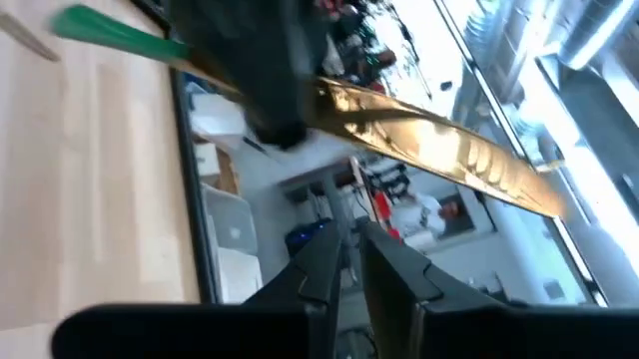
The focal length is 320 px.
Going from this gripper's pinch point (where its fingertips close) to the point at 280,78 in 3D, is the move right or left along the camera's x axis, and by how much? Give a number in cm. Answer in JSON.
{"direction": "left", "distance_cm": 2.2}

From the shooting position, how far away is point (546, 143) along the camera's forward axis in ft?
12.64

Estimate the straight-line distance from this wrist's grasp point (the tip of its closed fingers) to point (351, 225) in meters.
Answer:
3.10

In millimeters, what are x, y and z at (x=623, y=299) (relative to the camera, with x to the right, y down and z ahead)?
(2894, 1148, 3070)

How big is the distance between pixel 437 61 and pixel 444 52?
0.15m

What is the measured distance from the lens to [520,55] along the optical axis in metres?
3.81

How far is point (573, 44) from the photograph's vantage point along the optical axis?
10.434 feet

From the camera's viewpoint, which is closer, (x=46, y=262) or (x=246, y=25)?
(x=246, y=25)

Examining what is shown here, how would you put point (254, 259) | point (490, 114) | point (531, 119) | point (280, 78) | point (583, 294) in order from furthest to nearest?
point (490, 114)
point (531, 119)
point (583, 294)
point (254, 259)
point (280, 78)

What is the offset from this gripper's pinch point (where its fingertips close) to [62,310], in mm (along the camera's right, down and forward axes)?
(-246, 102, 187)

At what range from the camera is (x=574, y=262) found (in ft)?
11.44

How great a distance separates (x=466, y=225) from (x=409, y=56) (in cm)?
241.8

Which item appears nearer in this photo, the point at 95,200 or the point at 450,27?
the point at 95,200

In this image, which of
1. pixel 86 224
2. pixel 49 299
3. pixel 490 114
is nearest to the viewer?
pixel 49 299

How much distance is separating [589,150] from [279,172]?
3182 mm

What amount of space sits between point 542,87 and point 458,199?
1575 mm

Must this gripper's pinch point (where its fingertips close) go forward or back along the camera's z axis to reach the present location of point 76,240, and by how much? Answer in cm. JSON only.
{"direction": "forward", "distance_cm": 22.1}

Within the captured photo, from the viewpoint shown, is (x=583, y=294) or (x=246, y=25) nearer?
(x=246, y=25)

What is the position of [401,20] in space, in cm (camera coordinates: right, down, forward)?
(117.8, -225.2, 458.9)

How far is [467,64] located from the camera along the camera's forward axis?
4334mm

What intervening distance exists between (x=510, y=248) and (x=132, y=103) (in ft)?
13.91

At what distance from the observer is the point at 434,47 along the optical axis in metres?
4.52

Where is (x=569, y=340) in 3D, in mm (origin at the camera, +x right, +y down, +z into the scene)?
(27, 18, 35)

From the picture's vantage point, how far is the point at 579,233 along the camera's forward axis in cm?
346.3

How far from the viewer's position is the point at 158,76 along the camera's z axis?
57.0cm

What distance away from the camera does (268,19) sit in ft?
0.33

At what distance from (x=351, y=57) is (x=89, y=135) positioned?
12.477 feet
